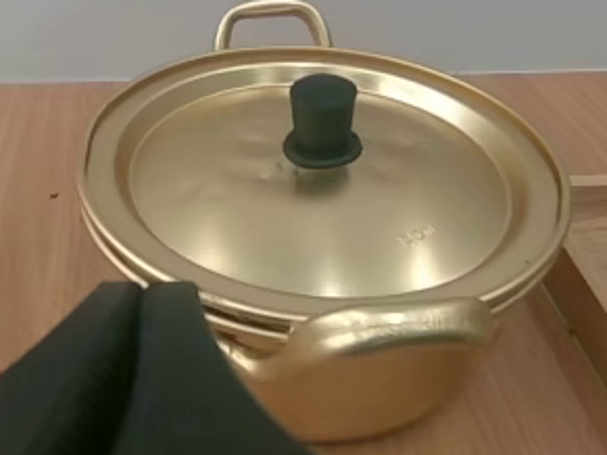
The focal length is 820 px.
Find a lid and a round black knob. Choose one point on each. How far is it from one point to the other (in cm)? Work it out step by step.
Lid: pixel (305, 182), depth ~ 27.0 cm
Round black knob: pixel (324, 140), depth ~ 27.6 cm
Difference across the image ~ 1.5 cm
Depth difference = 27.6 - 27.0 = 0.6 cm
Straight-line distance = sqrt(difference across the image**2 + depth difference**2) = sqrt(1.5**2 + 0.6**2) = 1.6 cm
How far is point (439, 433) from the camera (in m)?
0.274
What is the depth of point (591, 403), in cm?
28.5
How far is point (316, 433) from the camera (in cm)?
25.8
